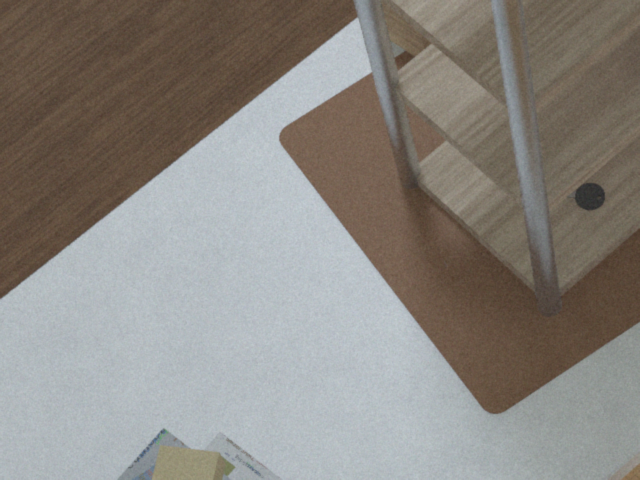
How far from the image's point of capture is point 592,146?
162.0cm

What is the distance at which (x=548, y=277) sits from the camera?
1.674 metres

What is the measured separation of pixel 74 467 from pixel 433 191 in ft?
1.307

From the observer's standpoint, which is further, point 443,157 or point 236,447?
point 443,157

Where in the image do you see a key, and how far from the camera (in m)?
[589,196], 1.767 m

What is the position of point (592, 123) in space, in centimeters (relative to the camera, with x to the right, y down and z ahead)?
(22.0, -9.4, 163.0)

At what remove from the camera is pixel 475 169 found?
180.2cm

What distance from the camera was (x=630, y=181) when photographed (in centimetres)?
177.1

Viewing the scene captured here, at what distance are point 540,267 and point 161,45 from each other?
654mm

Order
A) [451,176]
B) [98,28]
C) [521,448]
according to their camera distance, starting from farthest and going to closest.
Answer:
1. [98,28]
2. [451,176]
3. [521,448]

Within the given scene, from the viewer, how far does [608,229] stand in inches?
68.97

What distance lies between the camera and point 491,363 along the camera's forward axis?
172.5 centimetres

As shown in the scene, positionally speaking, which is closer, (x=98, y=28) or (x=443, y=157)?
(x=443, y=157)

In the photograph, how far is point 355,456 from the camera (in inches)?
67.17

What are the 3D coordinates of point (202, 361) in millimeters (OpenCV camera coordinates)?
(-103, 107, 1773)

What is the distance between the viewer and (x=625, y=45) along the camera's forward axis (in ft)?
5.449

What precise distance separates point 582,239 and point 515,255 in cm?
6.0

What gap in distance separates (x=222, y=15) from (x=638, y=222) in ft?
2.063
